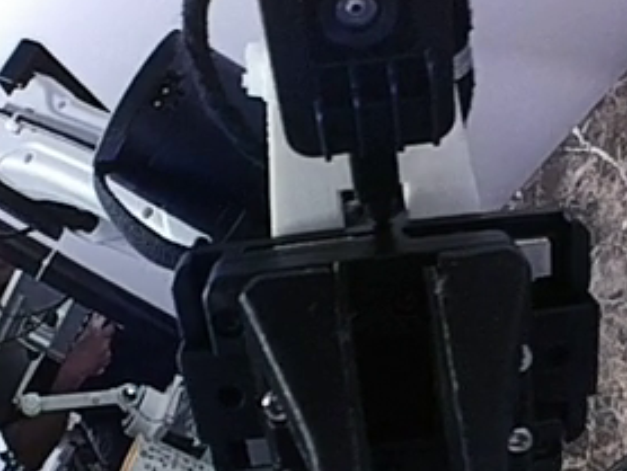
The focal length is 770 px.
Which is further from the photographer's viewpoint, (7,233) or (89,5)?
(7,233)

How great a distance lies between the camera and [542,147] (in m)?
0.77

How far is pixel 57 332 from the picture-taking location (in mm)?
1106

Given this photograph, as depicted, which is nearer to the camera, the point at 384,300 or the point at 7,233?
the point at 384,300

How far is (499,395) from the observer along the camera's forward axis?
0.441 feet

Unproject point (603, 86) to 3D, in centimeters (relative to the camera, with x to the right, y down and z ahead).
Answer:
(28.6, -15.3, 72.6)

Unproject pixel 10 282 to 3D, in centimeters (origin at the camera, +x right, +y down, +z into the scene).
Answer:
(-41.8, 5.8, 101.0)

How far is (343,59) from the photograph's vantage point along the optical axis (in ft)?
0.48

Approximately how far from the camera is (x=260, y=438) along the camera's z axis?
0.616ft

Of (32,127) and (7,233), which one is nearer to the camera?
(32,127)

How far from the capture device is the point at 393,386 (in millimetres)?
178

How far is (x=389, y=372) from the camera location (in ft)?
0.58

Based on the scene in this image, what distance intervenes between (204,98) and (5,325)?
93.3 cm

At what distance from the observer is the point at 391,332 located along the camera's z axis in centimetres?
17.3

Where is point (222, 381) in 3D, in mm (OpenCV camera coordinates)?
(-22, 35, 183)

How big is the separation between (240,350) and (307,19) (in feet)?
0.26

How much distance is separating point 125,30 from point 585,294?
0.65m

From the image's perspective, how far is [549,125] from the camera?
750 mm

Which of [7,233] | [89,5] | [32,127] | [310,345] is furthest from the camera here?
[7,233]

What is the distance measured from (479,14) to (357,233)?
0.58 metres

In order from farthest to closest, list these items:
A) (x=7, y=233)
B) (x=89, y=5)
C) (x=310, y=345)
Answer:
(x=7, y=233) → (x=89, y=5) → (x=310, y=345)

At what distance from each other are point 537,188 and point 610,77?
143mm

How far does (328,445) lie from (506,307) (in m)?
0.05
